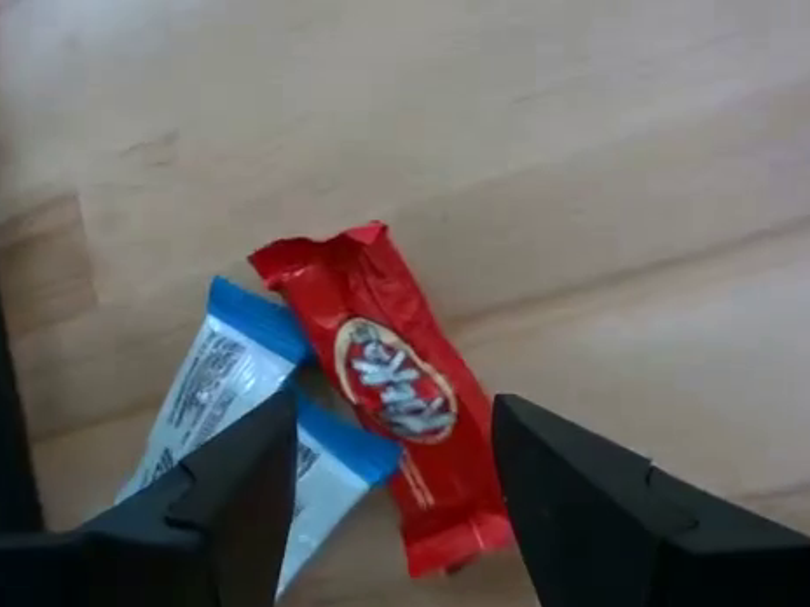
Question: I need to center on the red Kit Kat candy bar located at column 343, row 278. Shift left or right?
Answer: Going by the photo, left.

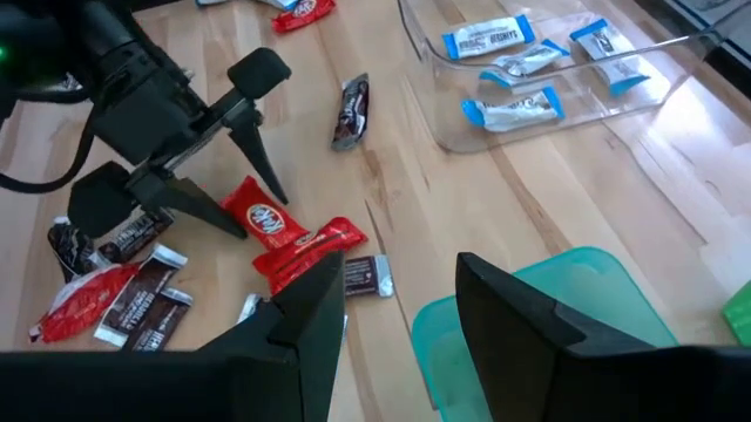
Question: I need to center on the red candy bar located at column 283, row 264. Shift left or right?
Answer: Going by the photo, left.

